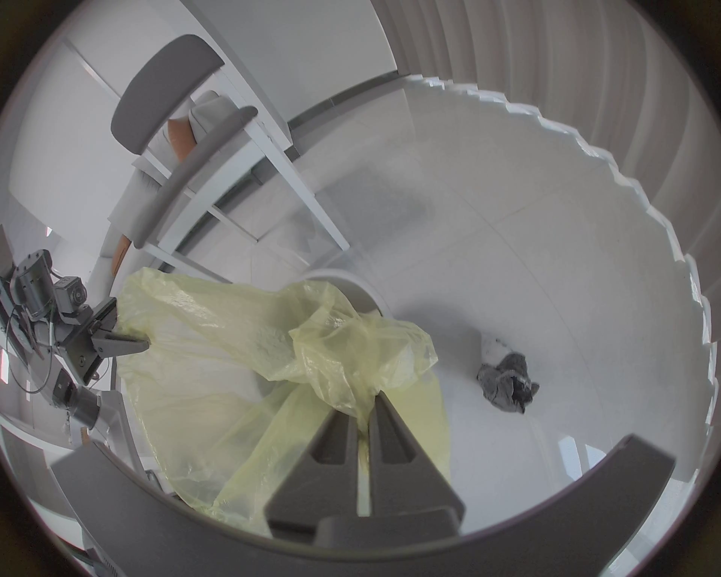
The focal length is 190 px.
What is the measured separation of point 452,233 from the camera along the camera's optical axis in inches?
19.08

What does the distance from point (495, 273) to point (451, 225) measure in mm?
178

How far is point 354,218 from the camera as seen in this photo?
0.64 meters

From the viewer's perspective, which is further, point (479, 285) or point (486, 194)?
point (486, 194)

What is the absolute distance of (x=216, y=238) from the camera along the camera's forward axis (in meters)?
1.08

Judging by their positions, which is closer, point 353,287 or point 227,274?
point 353,287

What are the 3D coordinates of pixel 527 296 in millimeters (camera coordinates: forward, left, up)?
(355, -380, -18)

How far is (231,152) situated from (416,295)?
48.8cm

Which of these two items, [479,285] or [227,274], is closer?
[479,285]

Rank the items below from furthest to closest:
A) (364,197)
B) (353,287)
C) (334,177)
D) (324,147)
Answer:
1. (324,147)
2. (334,177)
3. (364,197)
4. (353,287)

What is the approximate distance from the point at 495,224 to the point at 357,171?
587 mm

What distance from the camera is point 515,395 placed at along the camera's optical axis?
0.20m

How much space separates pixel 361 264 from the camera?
0.56 meters

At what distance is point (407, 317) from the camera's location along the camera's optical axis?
450mm

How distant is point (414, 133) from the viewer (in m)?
0.73

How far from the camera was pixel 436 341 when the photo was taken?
40.6 centimetres

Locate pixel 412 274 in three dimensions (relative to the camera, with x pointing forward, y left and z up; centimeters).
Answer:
(48.7, -13.4, 3.8)

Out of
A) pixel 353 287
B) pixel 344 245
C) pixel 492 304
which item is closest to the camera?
pixel 353 287

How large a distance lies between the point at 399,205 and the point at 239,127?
1.595ft

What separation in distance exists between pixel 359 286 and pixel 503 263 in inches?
15.16

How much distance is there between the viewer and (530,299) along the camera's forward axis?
35.1 centimetres

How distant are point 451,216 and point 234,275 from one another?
91.6 cm

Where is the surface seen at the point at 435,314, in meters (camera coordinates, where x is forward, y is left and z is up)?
(0.428, -0.174, -0.060)
